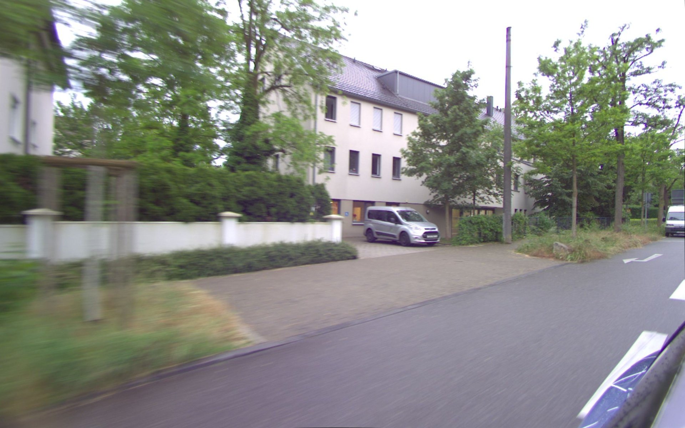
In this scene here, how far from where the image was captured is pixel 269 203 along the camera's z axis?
10.4 metres

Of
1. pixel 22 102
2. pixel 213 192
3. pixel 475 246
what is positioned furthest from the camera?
pixel 475 246

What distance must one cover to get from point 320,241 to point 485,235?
1020 cm

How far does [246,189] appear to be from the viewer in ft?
32.3

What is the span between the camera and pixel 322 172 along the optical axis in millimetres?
19730

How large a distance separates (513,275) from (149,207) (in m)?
9.05

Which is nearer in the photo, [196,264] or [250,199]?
[196,264]

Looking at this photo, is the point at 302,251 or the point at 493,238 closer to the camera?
the point at 302,251

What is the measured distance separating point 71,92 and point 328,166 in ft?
42.5

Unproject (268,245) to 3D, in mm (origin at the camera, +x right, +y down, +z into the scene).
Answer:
(-1857, 915, 9398)

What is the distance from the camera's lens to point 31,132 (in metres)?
14.0

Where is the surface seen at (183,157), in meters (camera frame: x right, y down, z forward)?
(-6.03, -1.96, 13.81)

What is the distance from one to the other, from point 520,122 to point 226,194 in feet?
49.3

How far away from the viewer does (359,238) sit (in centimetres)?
2016

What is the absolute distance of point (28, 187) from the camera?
22.8 ft

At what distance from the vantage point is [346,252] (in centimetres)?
1108

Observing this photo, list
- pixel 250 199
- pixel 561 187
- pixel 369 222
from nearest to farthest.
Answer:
pixel 250 199 → pixel 369 222 → pixel 561 187

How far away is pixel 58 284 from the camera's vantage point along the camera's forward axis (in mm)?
6204

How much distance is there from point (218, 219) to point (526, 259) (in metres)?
10.1

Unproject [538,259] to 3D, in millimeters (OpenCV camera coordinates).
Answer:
(6936, 1640, 12229)

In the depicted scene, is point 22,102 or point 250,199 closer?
point 250,199

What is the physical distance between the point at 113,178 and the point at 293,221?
4786mm

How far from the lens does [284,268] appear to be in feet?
30.0
